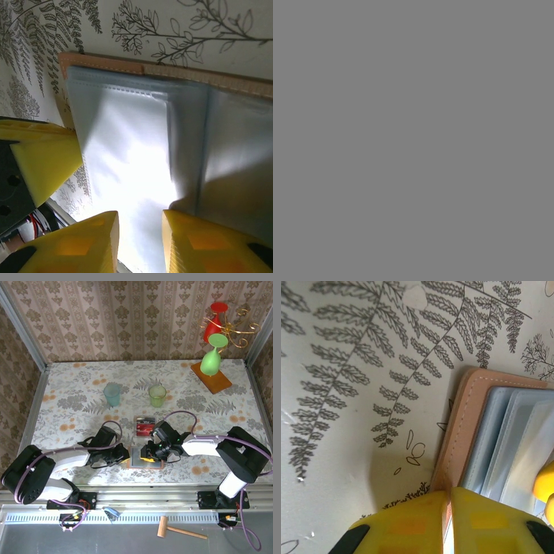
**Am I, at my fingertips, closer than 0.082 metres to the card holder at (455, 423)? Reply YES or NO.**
YES

